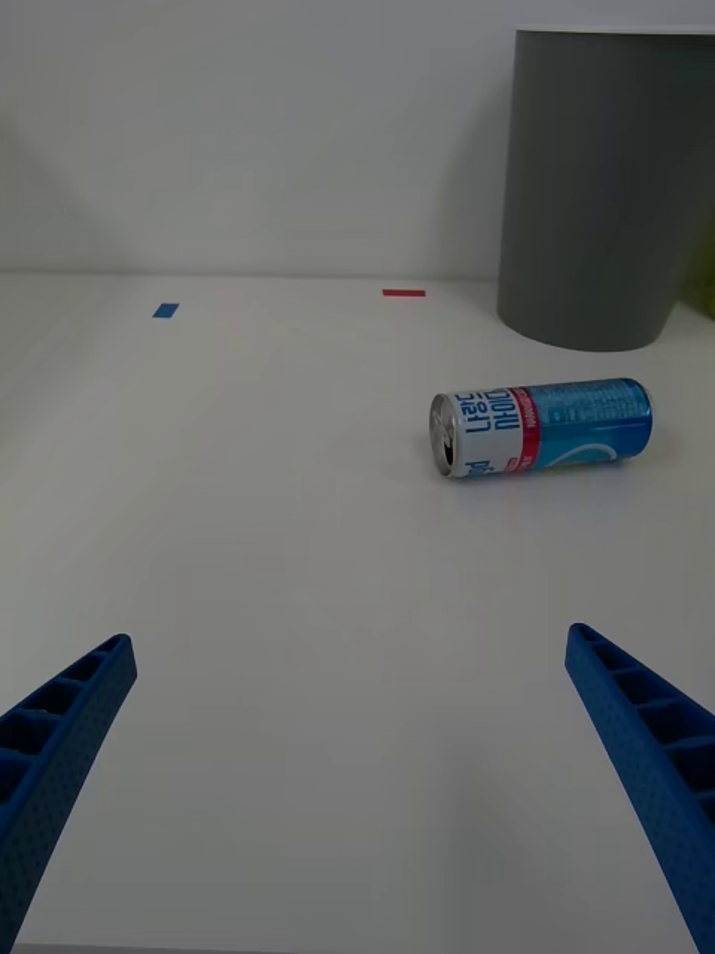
Query: 10 cm of clearance, enough for the can?
Result: yes
Query: From this vantage point, how far off is the can, in centimeters?
Result: 35.0 cm
Query: What's the depth of the gray bin in this frame, in centimeters?
Result: 42.6 cm
Query: Give the true size of the can along its longest axis. (Unit: centimeters)
Result: 13.8 cm
